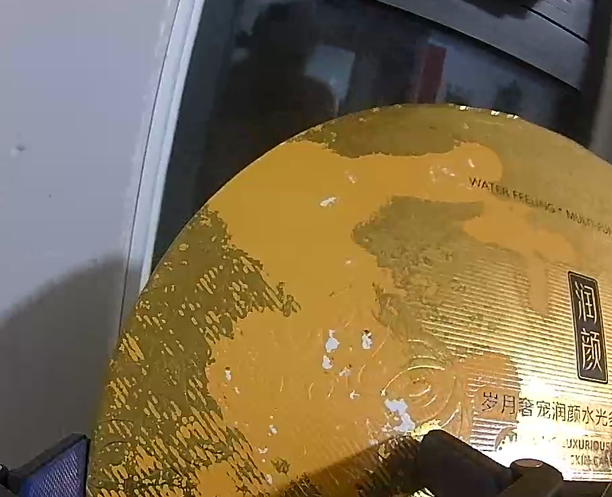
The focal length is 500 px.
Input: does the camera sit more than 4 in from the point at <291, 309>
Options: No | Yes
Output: Yes
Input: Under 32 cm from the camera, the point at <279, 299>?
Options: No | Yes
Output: Yes
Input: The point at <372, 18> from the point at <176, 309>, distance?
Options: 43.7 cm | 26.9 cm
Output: 43.7 cm
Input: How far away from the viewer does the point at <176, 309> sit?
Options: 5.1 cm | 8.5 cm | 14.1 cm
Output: 14.1 cm
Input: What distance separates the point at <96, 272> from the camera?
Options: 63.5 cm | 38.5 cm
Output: 38.5 cm
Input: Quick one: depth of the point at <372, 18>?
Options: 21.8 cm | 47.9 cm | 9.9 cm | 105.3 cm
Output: 47.9 cm
